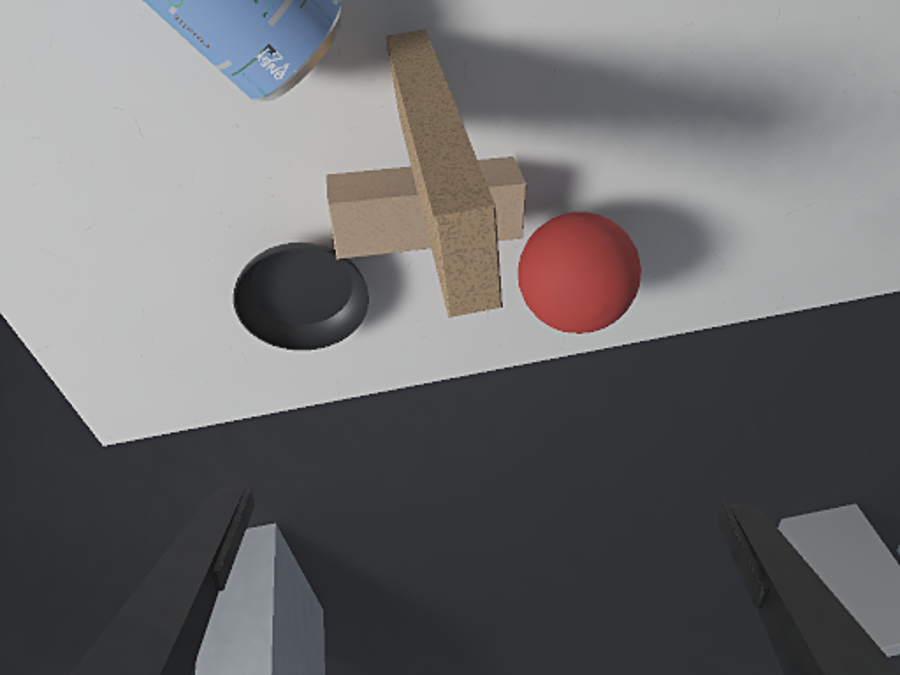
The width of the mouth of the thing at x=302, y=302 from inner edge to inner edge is 0.07 meters.
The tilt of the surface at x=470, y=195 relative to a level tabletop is 90 deg.
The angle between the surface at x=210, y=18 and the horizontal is 16 deg.
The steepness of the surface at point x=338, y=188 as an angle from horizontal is 90 deg.
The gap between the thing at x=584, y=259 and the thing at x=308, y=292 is 0.08 meters.
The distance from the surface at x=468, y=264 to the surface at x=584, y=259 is 0.15 meters.
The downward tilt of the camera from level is 46 deg.
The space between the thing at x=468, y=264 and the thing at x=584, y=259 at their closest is 0.08 meters.
